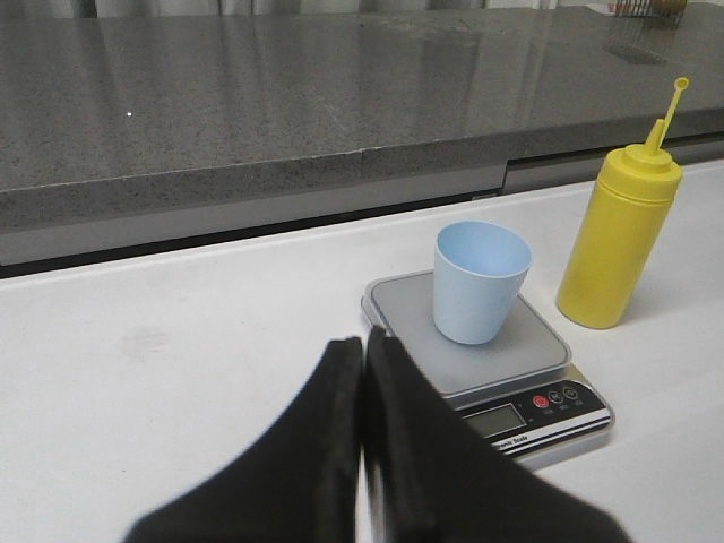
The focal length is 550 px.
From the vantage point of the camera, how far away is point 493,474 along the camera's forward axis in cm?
6.9

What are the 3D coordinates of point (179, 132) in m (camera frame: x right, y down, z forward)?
(-0.203, -0.125, 0.615)

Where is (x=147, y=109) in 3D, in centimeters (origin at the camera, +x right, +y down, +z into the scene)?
(-25.6, -16.3, 66.3)

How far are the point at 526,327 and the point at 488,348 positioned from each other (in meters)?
0.05

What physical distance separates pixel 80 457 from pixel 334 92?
1.746 ft

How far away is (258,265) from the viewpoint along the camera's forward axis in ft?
1.94

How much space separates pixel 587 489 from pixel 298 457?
39.5 cm

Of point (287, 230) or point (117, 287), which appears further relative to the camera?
point (287, 230)

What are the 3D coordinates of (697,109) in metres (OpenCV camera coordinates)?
(0.472, -0.194, 0.790)

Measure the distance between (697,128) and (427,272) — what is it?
21.09 inches

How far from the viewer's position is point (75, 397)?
43.9 cm

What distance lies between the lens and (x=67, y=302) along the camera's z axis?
525 millimetres

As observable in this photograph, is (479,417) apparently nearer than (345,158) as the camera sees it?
Yes

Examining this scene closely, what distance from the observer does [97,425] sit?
0.42 metres

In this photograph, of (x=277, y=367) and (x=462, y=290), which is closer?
(x=462, y=290)

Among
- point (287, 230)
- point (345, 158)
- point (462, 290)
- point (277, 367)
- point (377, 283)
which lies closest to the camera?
point (462, 290)

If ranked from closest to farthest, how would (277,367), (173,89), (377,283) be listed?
(277,367), (377,283), (173,89)

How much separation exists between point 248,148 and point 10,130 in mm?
251

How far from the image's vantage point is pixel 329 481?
0.224 ft

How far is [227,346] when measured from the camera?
49.3 cm

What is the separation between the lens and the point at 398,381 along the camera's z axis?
99mm

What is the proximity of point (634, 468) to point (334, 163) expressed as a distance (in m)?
0.39

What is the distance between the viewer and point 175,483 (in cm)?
38.5
